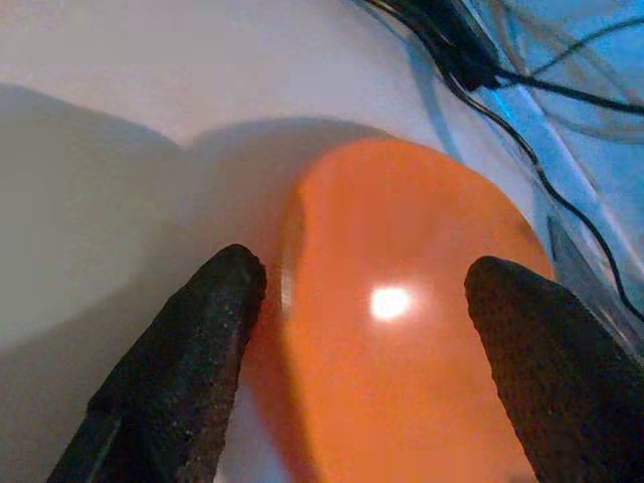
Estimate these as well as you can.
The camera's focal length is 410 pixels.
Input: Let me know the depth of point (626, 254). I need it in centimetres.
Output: 46.5 centimetres
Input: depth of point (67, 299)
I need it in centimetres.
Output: 9.2 centimetres
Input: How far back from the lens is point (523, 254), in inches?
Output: 8.6 inches
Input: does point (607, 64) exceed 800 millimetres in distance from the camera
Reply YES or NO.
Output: NO
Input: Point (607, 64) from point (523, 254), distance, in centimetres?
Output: 28.0 centimetres
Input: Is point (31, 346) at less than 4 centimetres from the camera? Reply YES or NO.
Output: NO
